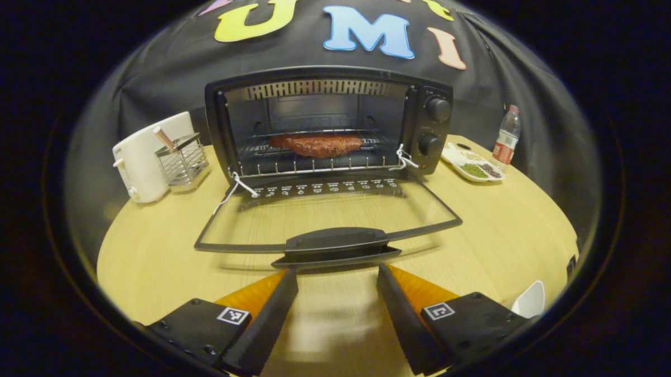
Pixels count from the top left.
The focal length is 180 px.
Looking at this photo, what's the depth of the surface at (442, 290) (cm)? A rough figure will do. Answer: Approximately 8 cm
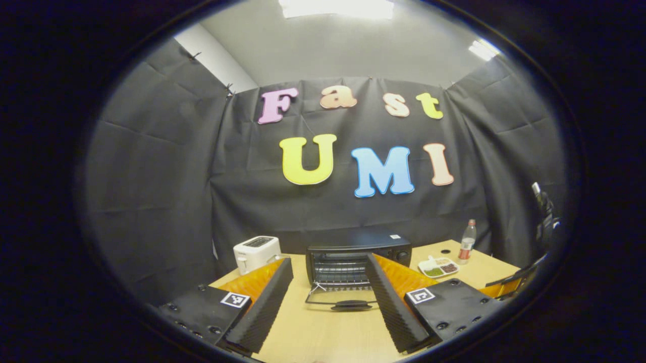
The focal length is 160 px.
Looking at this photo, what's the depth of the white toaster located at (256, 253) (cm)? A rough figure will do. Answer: Approximately 53 cm
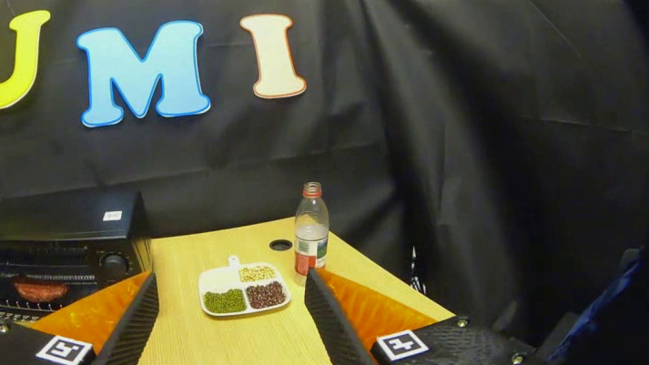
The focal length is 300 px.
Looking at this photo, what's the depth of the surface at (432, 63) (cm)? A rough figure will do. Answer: Approximately 78 cm
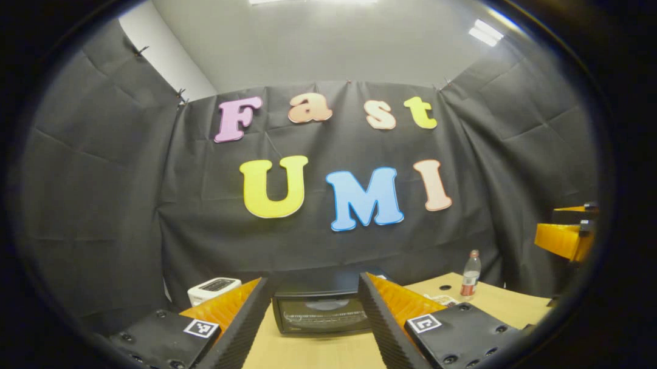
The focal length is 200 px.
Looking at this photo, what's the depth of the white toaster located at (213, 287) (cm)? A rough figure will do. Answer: Approximately 53 cm
